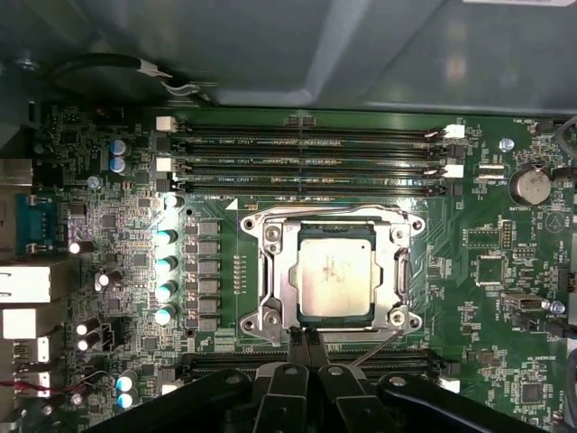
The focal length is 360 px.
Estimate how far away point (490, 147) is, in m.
0.21
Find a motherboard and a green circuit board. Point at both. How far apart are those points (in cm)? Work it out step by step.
Motherboard: pixel (221, 229), depth ≈ 19.8 cm
Green circuit board: pixel (485, 245), depth ≈ 20.9 cm
Offset in the image plane ≈ 15.3 cm
Depth offset = 20.9 - 19.8 = 1.1 cm
Total distance = √(offset in the image plane² + depth offset²) = √(15.3² + 1.1²) = 15.3 cm
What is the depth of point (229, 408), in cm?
9.6
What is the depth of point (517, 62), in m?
0.14
